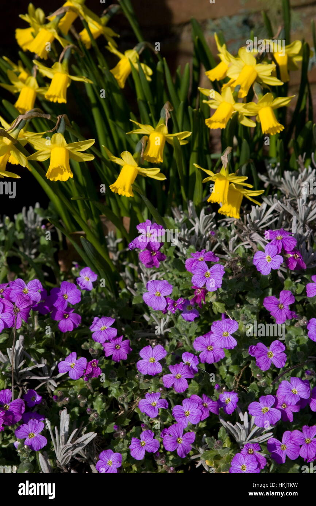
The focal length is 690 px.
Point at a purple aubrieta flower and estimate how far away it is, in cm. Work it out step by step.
Position in the image: (269, 355)
Opposite edges: (249, 354), (286, 355)
Size in the image = sqrt((286 - 249)**2 + (355 - 354)**2) = 37 px
Physical size ~ 2.2 cm
Distance = focal length * physical size / size in the image = 690 * 2.2 / 37 = 41.0 cm
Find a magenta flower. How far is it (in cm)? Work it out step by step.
Position in the image: (178, 440)
Opposite edges: (168, 429), (189, 451)
Size in the image = sqrt((189 - 168)**2 + (451 - 429)**2) = 30 px
Physical size ~ 1.9 cm
Distance = focal length * physical size / size in the image = 690 * 1.9 / 30 = 43.7 cm
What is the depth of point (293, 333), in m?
0.438
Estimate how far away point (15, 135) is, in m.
0.421
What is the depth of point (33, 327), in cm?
46.6
